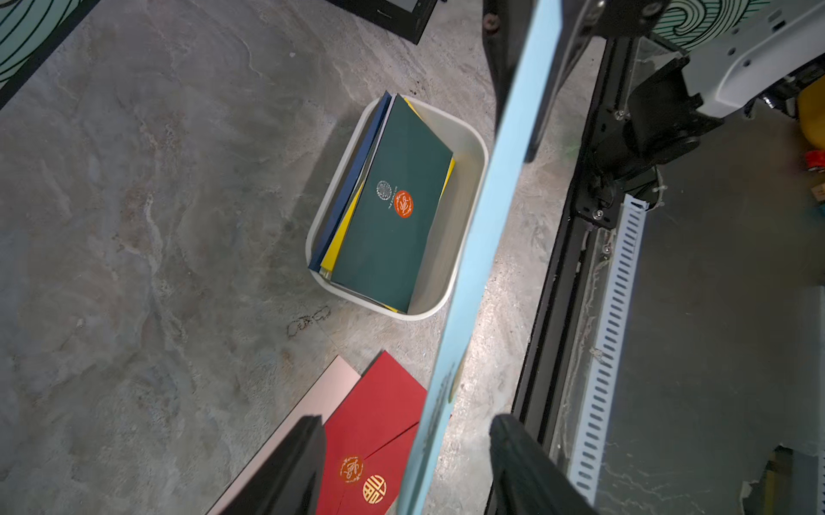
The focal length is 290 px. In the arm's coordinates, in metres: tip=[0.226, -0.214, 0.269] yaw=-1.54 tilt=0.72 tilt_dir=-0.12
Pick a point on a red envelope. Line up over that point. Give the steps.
Red envelope: pixel (371, 428)
Where the gripper would land: (407, 425)
Gap right in the picture ≈ -0.008 m
Gap up in the picture ≈ -0.068 m
Picture right, in the arm's axes = (cos(yaw), sin(yaw)) = (cos(-1.54), sin(-1.54)) = (0.031, -1.000)
Picture up, in the arm's axes = (-sin(yaw), cos(yaw)) = (1.000, 0.031)
Move = gap right × picture right + gap up × picture up = -0.008 × (0.031, -1.000) + (-0.068) × (1.000, 0.031) = (-0.068, 0.006) m
Goal = tip + move = (0.226, -0.214) + (-0.068, 0.006) = (0.158, -0.208) m
Length of the move = √((-0.068)² + 0.006²) = 0.068 m
Lined up to begin with (within 0.02 m)? 0.068 ≥ 0.02, so no
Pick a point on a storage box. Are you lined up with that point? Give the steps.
Storage box: pixel (459, 136)
Where the gripper would land: (407, 425)
Gap right in the picture ≈ 0.097 m
Gap up in the picture ≈ 0.264 m
Picture right, in the arm's axes = (cos(yaw), sin(yaw)) = (cos(-1.54), sin(-1.54)) = (0.031, -1.000)
Picture up, in the arm's axes = (-sin(yaw), cos(yaw)) = (1.000, 0.031)
Move = gap right × picture right + gap up × picture up = 0.097 × (0.031, -1.000) + 0.264 × (1.000, 0.031) = (0.267, -0.089) m
Goal = tip + move = (0.226, -0.214) + (0.267, -0.089) = (0.493, -0.303) m
Length of the move = √(0.267² + (-0.089)²) = 0.281 m
Lined up (within 0.02 m)? 0.281 ≥ 0.02, so no
